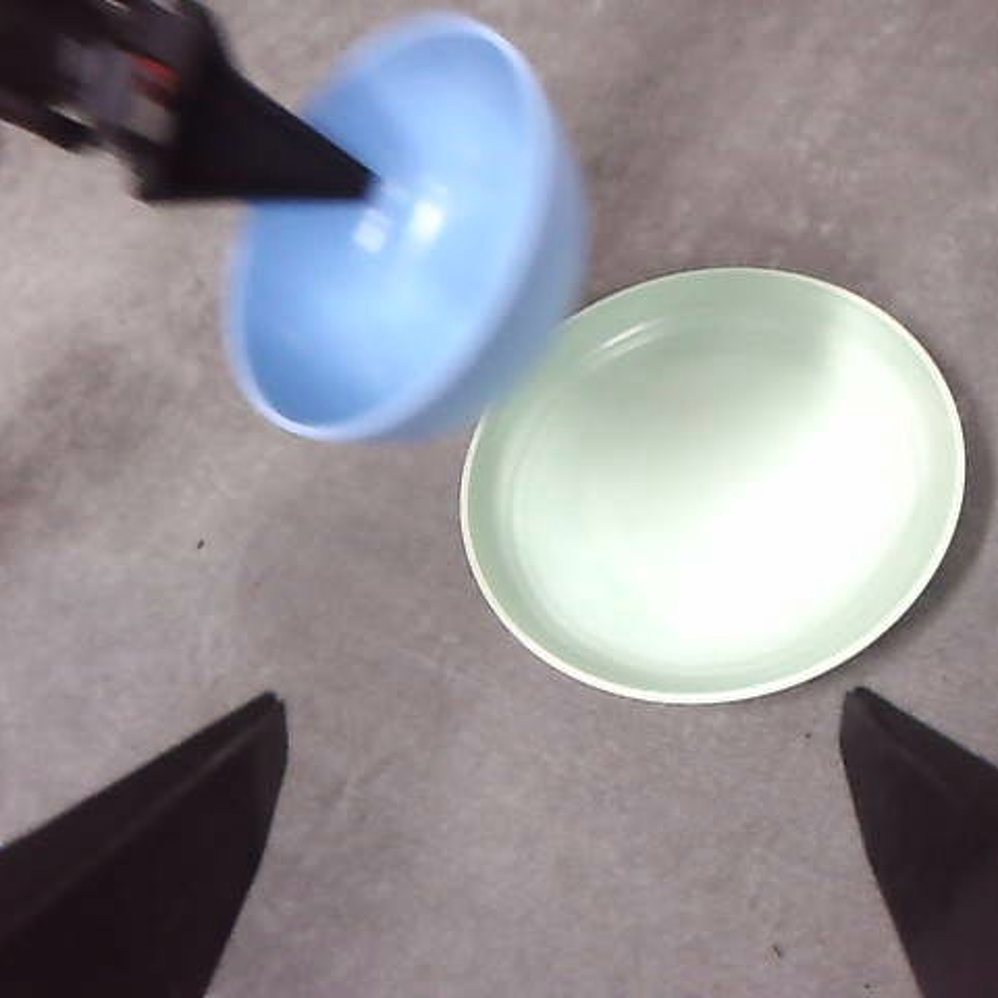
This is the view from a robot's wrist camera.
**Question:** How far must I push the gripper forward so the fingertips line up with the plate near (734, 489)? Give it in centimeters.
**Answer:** 25.9 centimeters along the approach axis.

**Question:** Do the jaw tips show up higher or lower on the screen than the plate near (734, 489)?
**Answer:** The jaw tips are lower in the picture.

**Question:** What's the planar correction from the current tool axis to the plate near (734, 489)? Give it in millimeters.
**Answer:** The gripper should go 71 millimeters to the right and 66 millimeters down.

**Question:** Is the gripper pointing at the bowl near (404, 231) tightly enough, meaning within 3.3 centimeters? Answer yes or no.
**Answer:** No

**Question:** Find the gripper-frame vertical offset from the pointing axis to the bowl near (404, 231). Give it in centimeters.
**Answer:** The TCP, moving up or down in the gripper's own frame to center on the bowl near (404, 231), needs to go 3.5 centimeters up.

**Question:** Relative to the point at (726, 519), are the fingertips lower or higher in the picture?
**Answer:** In the picture, the fingertips appear lower than the point at (726, 519).

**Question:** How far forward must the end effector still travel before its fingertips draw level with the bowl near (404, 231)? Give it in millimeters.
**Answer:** 281 millimeters or so.

